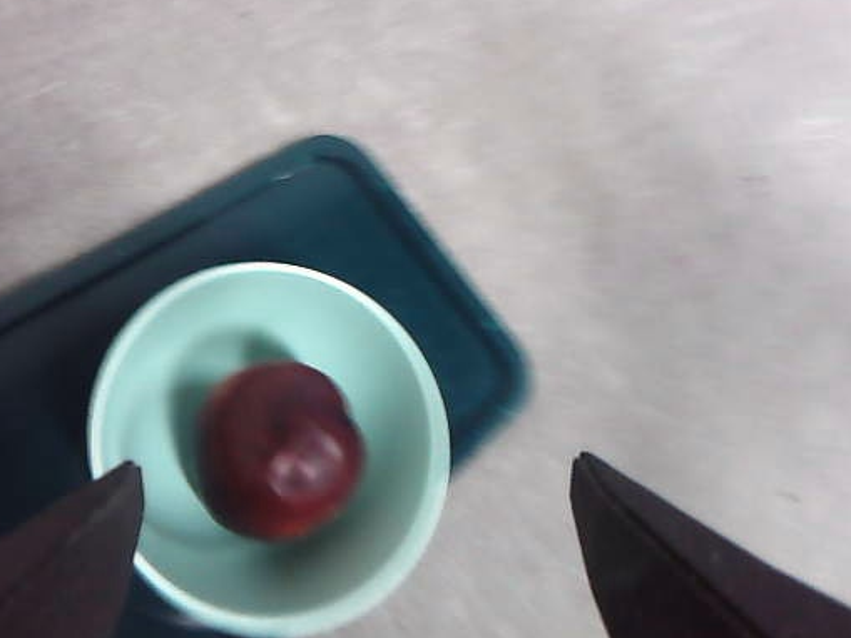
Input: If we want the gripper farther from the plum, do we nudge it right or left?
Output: right
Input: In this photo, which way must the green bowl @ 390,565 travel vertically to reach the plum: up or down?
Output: up
